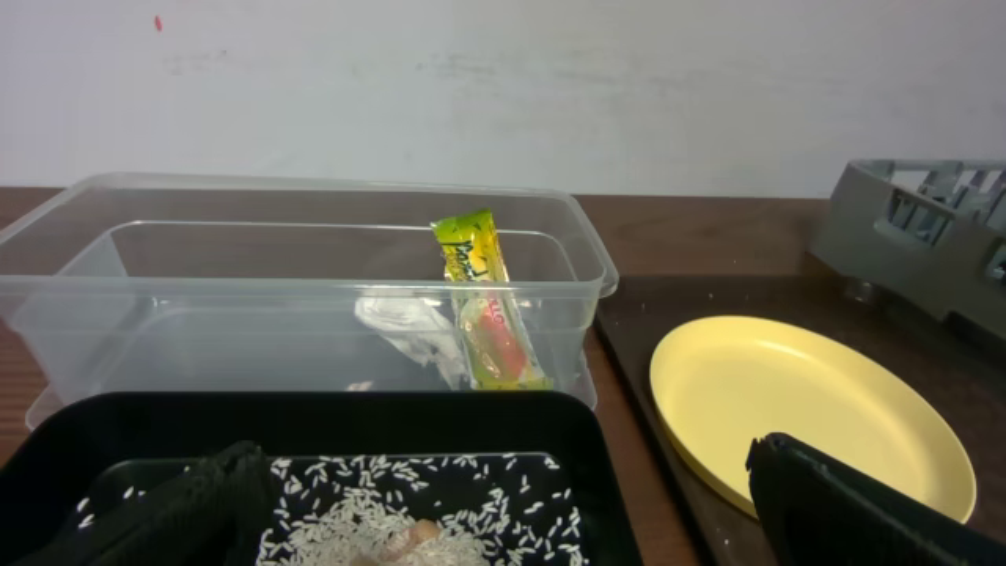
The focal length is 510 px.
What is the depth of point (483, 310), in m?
0.267
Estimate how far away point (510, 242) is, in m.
0.377
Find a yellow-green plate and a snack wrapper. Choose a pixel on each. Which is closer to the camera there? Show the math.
Yellow-green plate: pixel (752, 378), depth ≈ 36.5 cm
Snack wrapper: pixel (494, 332), depth ≈ 27.7 cm
Compare the depths: 27.7 < 36.5
Closer: snack wrapper
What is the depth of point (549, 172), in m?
0.615
